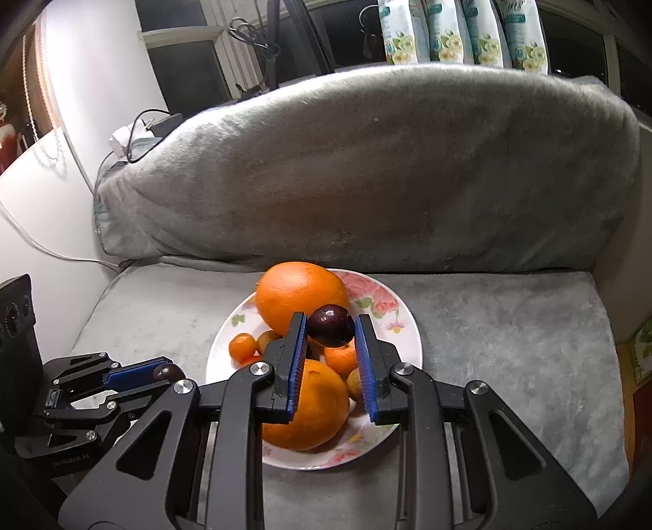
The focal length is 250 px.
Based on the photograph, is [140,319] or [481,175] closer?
[481,175]

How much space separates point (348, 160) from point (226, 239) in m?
0.177

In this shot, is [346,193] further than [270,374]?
Yes

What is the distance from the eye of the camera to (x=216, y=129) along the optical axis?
0.650ft

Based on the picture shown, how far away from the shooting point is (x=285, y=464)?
0.119m

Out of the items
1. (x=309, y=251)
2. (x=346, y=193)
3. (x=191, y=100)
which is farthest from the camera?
(x=191, y=100)

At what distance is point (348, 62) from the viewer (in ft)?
2.404

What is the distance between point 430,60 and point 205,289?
1.471 ft

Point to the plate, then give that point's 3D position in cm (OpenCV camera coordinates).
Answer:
(401, 326), at (5.7, 5.3, 18.3)

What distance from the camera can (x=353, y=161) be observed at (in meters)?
0.187

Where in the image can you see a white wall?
(61,184)

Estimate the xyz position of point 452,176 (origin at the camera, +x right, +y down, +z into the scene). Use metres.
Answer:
(0.098, -0.063, 0.173)

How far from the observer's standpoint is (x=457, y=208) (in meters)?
0.190

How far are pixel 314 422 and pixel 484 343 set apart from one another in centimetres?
15.0

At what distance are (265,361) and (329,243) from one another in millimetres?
176

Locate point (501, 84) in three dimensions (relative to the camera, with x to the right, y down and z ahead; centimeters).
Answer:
(12.3, -12.3, 11.4)

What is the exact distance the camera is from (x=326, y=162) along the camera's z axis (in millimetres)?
192

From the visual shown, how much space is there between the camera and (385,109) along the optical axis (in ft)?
0.507

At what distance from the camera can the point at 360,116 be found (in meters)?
0.162
